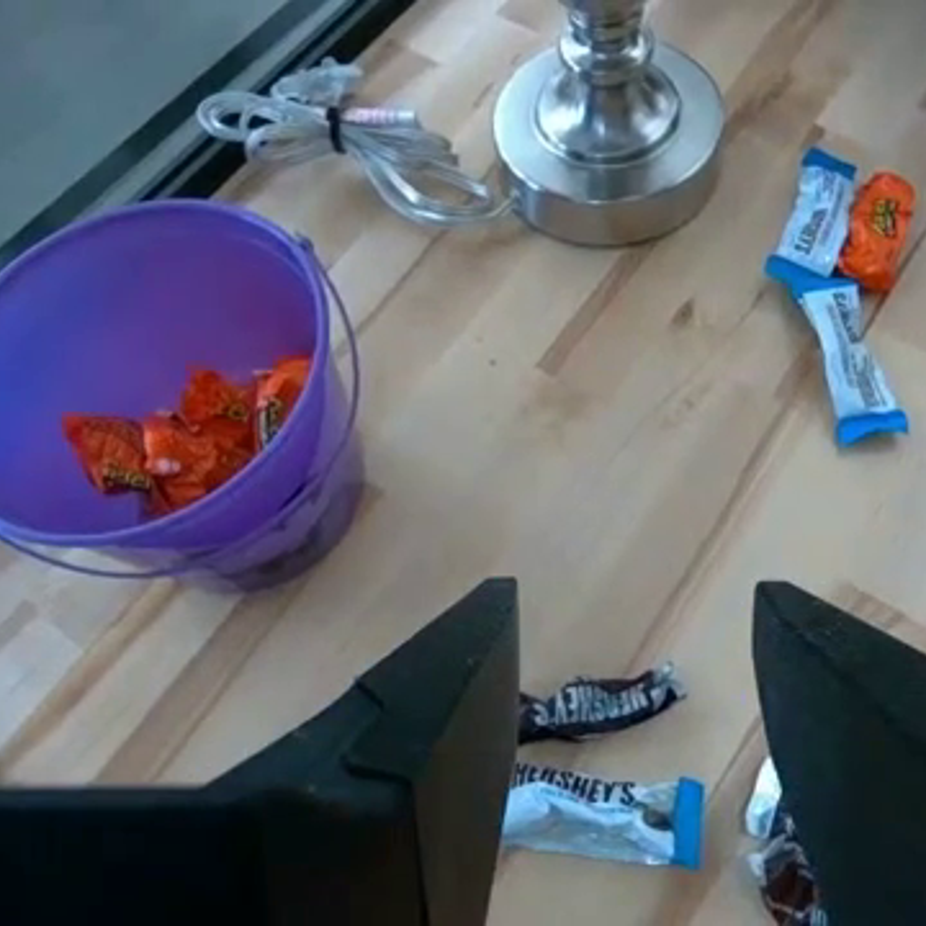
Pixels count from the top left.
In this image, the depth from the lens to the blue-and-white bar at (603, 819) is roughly 309 mm.
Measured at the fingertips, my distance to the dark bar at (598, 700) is 239 mm.
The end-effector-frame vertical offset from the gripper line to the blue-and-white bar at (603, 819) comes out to 172 mm down.
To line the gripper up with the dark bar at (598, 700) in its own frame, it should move 3 mm right and 147 mm down.
